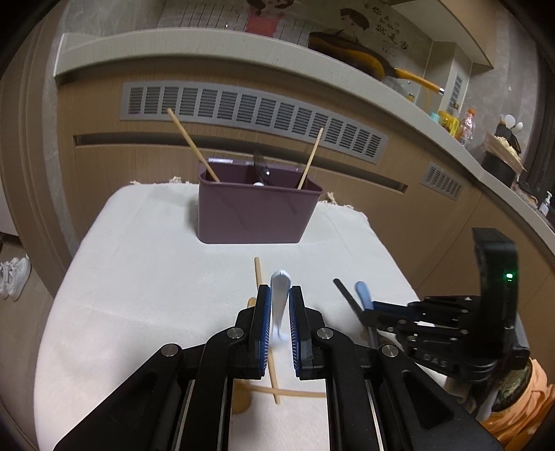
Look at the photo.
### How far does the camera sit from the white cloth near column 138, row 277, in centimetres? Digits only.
22.6

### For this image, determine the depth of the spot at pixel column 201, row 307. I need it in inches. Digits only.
8.9

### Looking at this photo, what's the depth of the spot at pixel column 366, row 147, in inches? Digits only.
17.3

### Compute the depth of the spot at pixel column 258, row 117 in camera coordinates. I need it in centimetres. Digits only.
36.1

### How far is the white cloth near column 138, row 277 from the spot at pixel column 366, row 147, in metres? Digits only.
0.509

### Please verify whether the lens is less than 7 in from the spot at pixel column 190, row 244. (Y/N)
N

